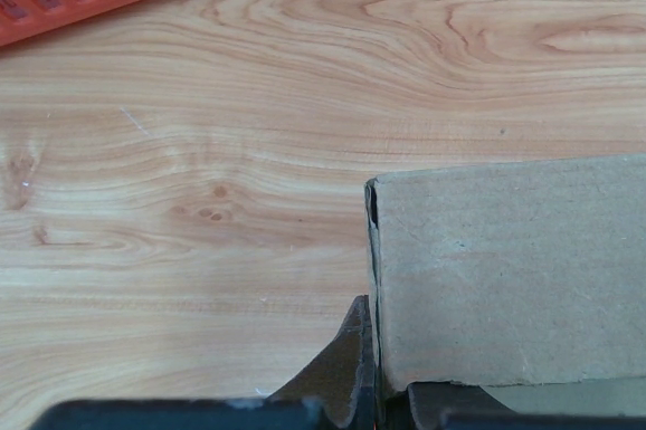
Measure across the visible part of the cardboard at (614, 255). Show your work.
Real span ≈ 4.5 cm
Edges: (608, 157), (623, 377)
Span in pixels = sqrt((623 - 608)^2 + (377 - 157)^2) = 221 px
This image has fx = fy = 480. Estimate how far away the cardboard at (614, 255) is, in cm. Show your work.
Distance = focal length * real span / span in pixels = 480 * 4.5 / 221 = 9.8 cm
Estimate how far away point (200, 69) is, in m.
0.22
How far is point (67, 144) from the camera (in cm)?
21.3
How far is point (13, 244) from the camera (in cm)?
20.3
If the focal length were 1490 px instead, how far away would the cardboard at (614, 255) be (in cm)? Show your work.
Distance = focal length * real span / span in pixels = 1490 * 4.5 / 221 = 30.3 cm
